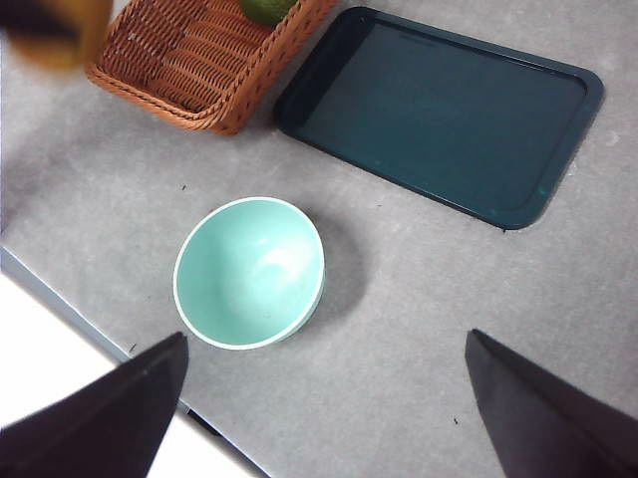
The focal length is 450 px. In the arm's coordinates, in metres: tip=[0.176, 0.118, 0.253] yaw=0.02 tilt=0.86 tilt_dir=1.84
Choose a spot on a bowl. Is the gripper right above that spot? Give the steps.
Bowl: pixel (249, 266)
Where the gripper would land: (411, 415)
Error right in the image ≈ -0.132 m
Error up in the image ≈ 0.123 m
Image right, in the arm's axes = (cos(yaw), sin(yaw)) = (cos(0.02), sin(0.02)) = (1.000, 0.020)
Image up, in the arm's axes = (-sin(yaw), cos(yaw)) = (-0.020, 1.000)
Move = error right · image right + error up · image up = -0.132 · (1.000, 0.020) + 0.123 · (-0.020, 1.000) = (-0.134, 0.120) m
New position = tip + move = (0.176, 0.118) + (-0.134, 0.120) = (0.042, 0.238) m
Length of the move = √((-0.134)² + 0.120²) = 0.180 m
Lined up (within 0.02 m)? 0.180 ≥ 0.02, so no
